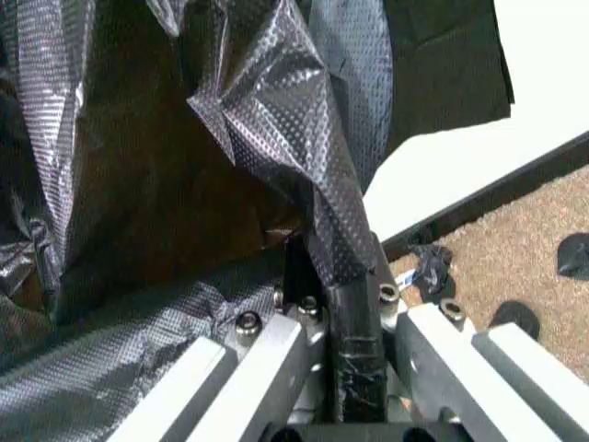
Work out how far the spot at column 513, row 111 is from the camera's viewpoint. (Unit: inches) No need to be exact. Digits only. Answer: 18
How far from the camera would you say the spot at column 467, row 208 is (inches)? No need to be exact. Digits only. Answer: 22
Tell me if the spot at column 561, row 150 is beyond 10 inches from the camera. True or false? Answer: True
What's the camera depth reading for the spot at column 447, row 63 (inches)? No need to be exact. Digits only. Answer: 14
